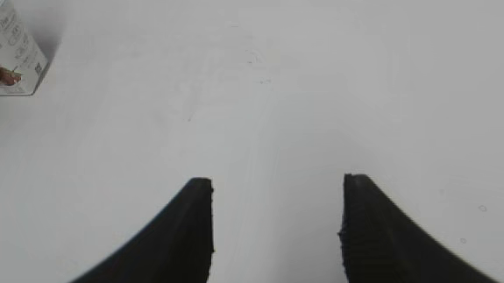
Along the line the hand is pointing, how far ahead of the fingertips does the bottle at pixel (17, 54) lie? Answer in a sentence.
For the fingertips to be even with the bottle at pixel (17, 54), the arm must advance 31.7 cm.
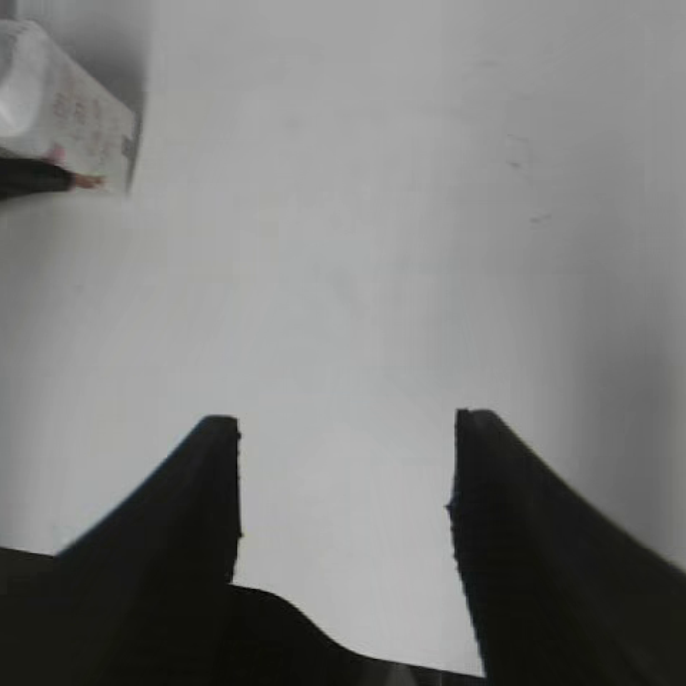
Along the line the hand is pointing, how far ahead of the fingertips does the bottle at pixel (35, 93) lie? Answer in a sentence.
For the fingertips to be even with the bottle at pixel (35, 93), the arm must advance 24.2 cm.
